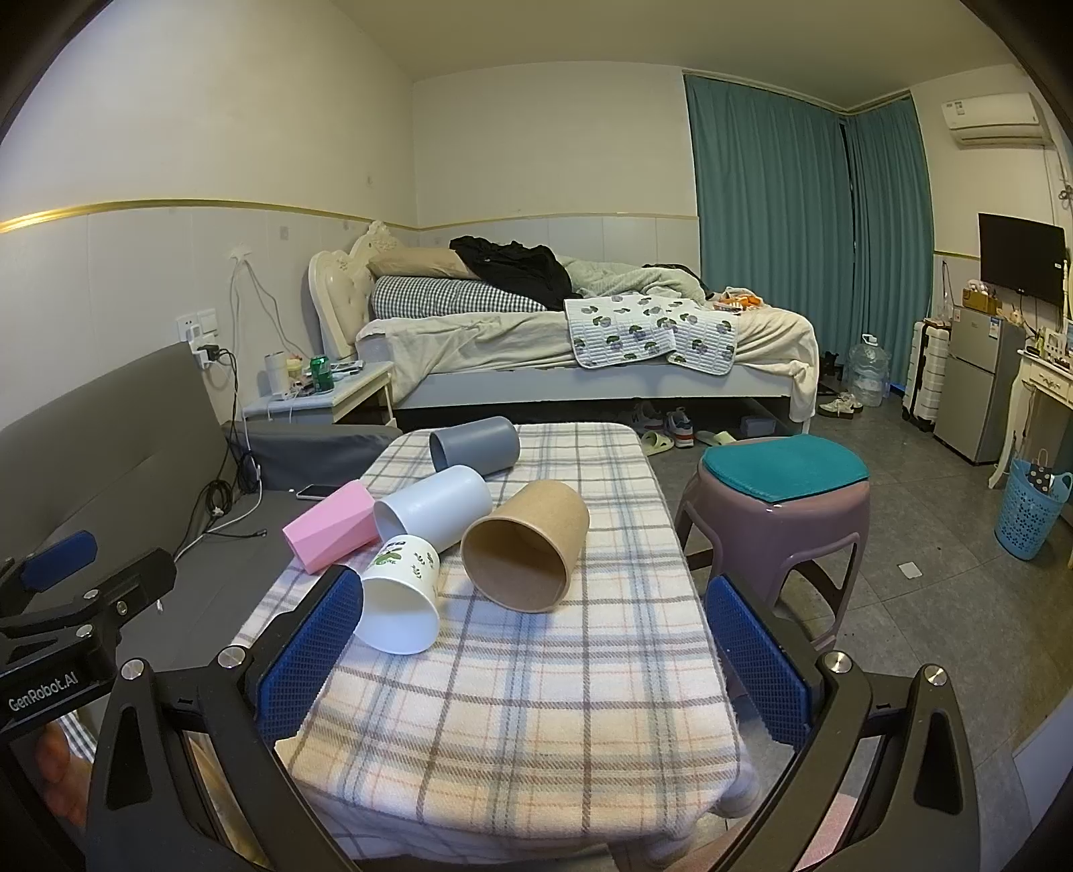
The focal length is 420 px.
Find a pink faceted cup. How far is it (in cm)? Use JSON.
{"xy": [330, 527], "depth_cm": 35.6}
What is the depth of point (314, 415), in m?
1.103
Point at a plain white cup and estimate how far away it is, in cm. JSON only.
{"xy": [436, 505], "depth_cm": 36.4}
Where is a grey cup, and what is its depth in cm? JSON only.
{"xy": [477, 445], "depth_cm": 49.8}
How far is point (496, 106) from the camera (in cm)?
228.5
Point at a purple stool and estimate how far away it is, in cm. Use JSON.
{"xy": [782, 510], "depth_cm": 49.3}
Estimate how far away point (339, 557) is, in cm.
36.8
